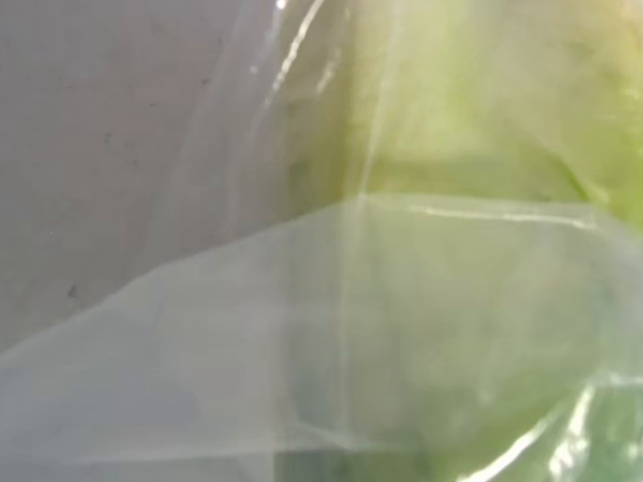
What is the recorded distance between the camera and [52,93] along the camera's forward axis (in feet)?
0.46

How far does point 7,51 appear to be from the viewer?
13.6 cm

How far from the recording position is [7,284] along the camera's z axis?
0.13 m

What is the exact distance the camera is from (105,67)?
0.15m
